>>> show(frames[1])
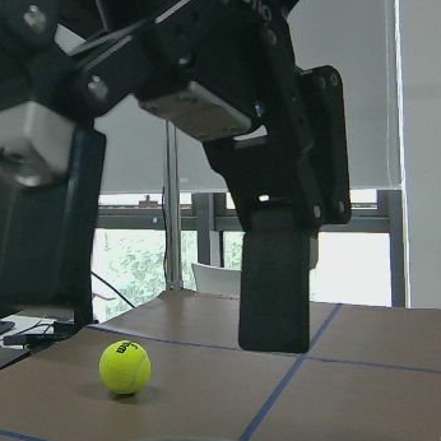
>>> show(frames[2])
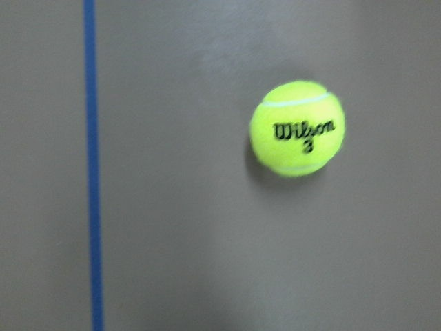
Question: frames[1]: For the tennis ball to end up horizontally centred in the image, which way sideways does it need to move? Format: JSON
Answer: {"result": "right"}

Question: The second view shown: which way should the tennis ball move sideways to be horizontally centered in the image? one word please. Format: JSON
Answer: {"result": "left"}

